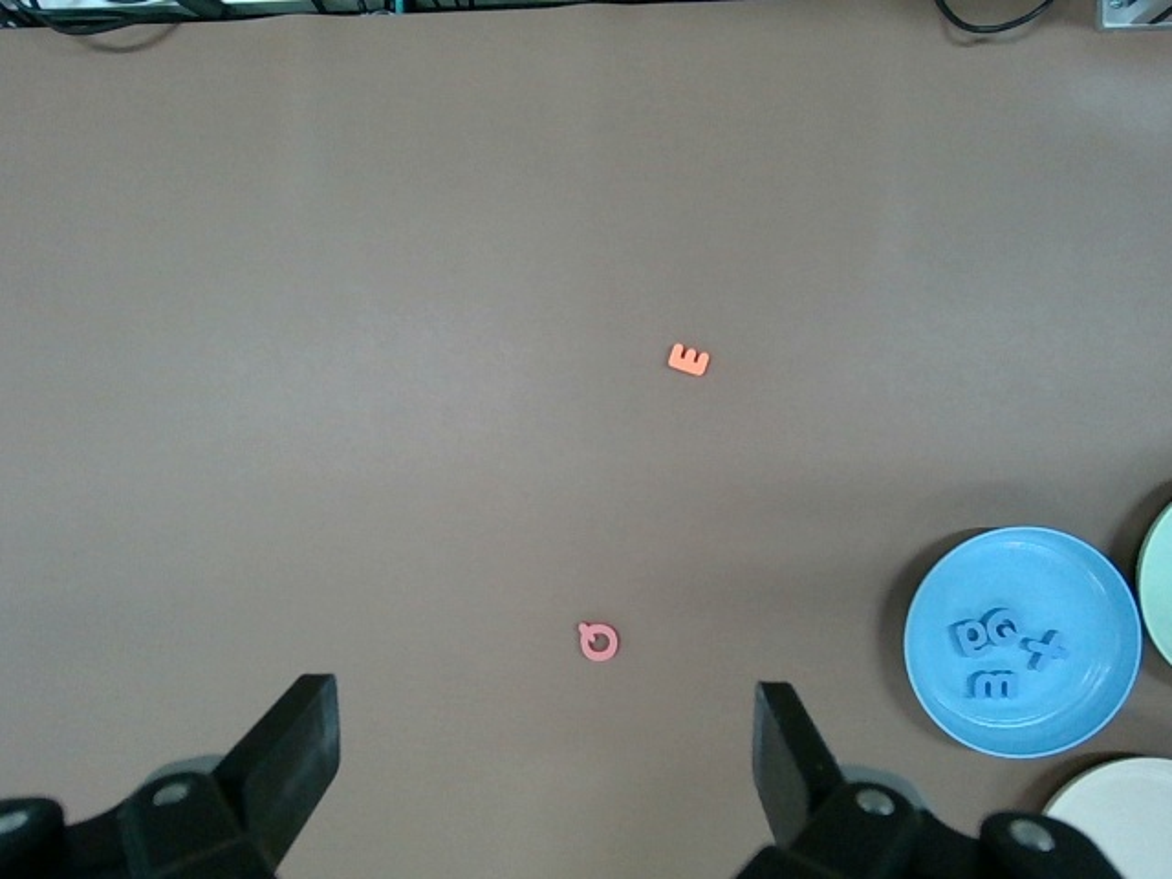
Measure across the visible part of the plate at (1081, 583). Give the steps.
True size ~ 19.9 cm
Edge pixels: (1022, 528), (1022, 759)
Apparent size = 759 - 528 = 231 px
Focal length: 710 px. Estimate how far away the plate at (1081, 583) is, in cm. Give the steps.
Depth = focal length * true size / apparent size = 710 * 19.9 / 231 = 61.2 cm
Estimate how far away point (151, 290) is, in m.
0.631
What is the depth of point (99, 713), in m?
0.644
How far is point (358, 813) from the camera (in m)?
0.641
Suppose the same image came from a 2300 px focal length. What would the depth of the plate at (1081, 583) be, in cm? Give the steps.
Depth = focal length * true size / apparent size = 2300 * 19.9 / 231 = 198.1 cm
